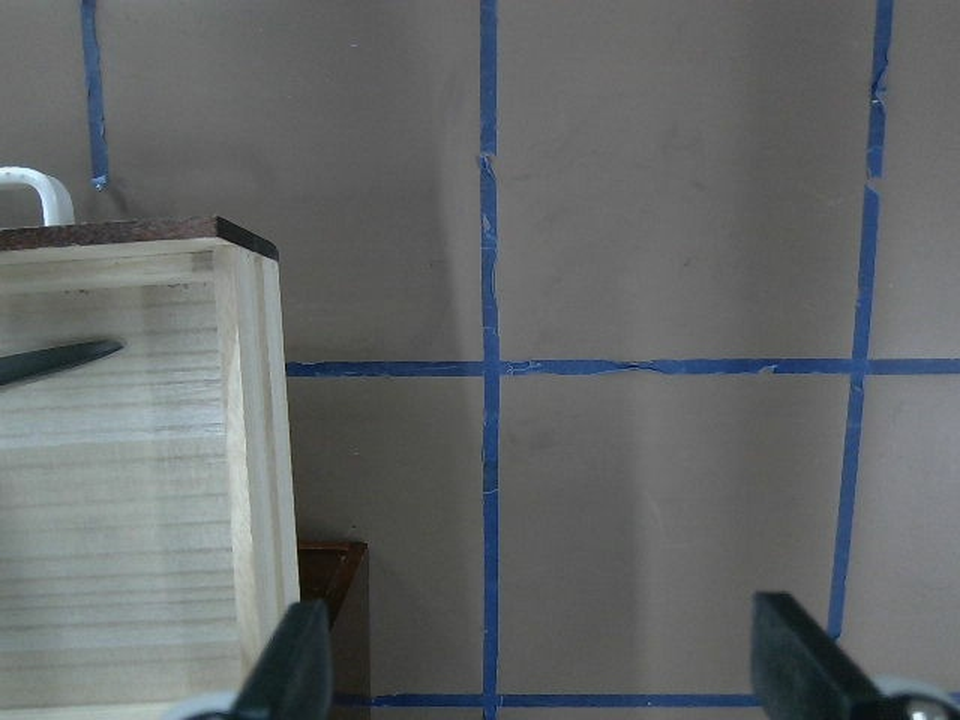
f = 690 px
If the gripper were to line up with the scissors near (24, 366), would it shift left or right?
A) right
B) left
B
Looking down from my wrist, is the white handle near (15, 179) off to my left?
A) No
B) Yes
B
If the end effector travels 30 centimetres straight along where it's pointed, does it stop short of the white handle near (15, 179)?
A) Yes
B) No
B
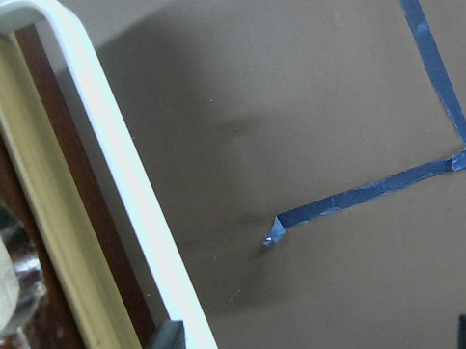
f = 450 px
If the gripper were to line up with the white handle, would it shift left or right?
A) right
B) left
B
